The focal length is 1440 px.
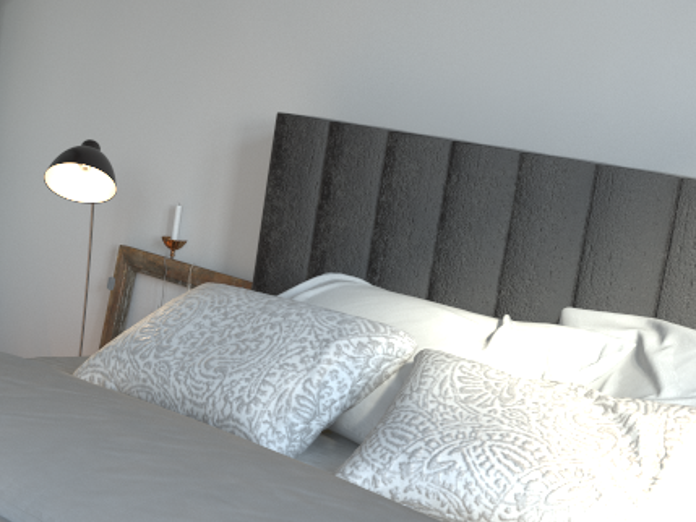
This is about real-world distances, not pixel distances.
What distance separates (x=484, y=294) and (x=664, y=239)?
40 centimetres

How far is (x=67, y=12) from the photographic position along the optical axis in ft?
13.2

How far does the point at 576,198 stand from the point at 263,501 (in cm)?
116

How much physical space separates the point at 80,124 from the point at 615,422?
226cm

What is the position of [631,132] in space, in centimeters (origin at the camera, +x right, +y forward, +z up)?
(54, 281, 24)

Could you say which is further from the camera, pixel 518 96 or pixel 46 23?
pixel 46 23

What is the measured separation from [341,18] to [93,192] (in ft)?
2.32

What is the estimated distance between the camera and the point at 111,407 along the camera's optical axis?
2.06m

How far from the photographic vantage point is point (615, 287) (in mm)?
2635

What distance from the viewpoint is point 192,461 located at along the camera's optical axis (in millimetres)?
1845

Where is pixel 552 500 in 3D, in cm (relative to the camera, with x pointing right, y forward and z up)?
(27, 196, -32)

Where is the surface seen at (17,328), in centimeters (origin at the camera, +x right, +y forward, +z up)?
(-97, 416, -20)

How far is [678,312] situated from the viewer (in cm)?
255

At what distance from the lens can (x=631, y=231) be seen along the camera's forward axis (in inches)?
103

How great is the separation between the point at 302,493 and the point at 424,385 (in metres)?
0.43

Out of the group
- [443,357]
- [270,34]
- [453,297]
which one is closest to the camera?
[443,357]

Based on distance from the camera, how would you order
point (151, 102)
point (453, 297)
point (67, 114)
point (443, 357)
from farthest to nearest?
point (67, 114) > point (151, 102) > point (453, 297) > point (443, 357)

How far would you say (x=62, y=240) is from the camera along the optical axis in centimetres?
402

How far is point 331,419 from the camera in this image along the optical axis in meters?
2.29

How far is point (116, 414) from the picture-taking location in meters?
2.02

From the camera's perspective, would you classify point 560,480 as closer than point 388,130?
Yes

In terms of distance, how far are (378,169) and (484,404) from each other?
3.22ft

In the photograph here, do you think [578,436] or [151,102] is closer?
[578,436]
